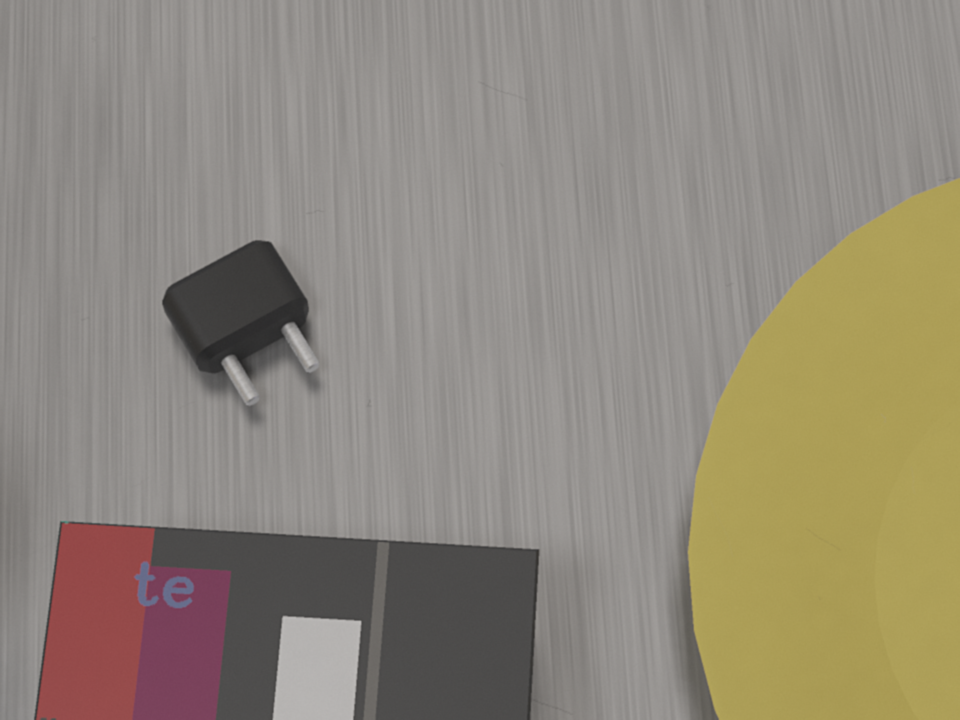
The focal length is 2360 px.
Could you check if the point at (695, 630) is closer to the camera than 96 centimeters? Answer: yes
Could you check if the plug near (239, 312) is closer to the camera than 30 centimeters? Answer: no
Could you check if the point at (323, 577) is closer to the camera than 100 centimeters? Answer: yes
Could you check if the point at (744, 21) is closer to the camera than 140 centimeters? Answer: yes
